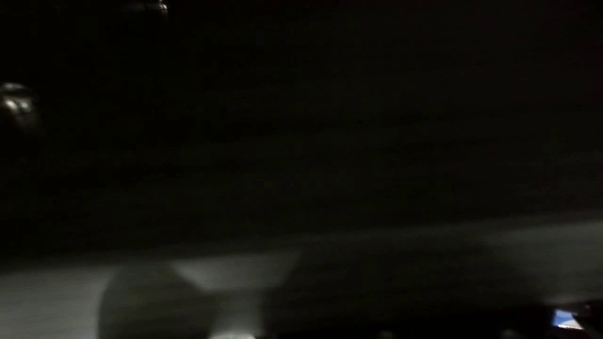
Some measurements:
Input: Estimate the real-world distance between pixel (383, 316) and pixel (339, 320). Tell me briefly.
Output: Close to 0.9 cm.
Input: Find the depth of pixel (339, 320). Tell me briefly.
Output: About 7.1 cm from the camera.
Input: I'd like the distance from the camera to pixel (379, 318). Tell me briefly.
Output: 7.2 cm or so.
